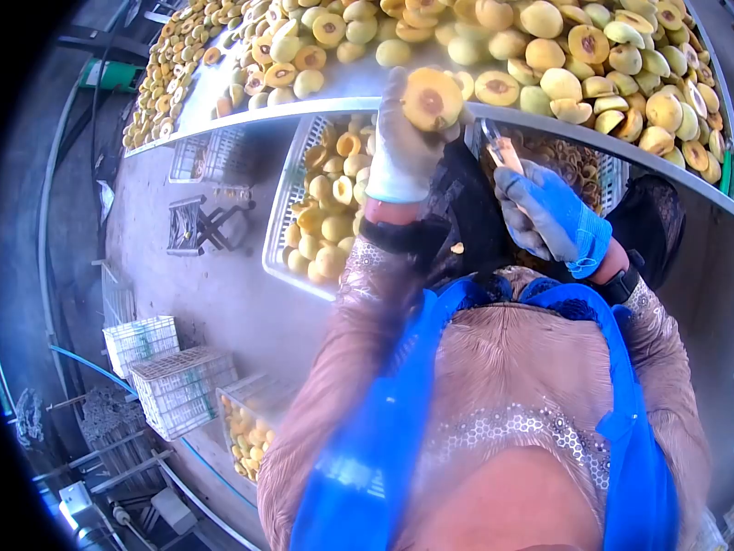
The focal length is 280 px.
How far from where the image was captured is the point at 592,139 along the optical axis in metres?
0.274

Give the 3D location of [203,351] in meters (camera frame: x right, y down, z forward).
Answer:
(-0.946, 0.409, 1.361)

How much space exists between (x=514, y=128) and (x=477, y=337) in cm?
60.8

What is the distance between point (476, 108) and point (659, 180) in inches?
13.00

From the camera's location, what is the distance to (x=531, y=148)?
0.549 m

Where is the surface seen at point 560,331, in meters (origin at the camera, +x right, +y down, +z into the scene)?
(0.179, 0.053, 0.216)

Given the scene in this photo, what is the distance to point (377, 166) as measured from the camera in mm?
282

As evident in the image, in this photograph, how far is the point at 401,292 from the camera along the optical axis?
34.7 centimetres

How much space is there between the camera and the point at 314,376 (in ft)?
0.881

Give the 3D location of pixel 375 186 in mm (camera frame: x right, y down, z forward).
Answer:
(7, -95, 291)

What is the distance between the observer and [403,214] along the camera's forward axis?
0.306m

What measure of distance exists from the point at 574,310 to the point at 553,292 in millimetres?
35

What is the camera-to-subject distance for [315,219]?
65.2 cm

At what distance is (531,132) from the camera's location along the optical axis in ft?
1.813

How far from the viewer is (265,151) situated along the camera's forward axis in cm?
103.6

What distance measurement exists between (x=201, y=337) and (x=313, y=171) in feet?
4.390
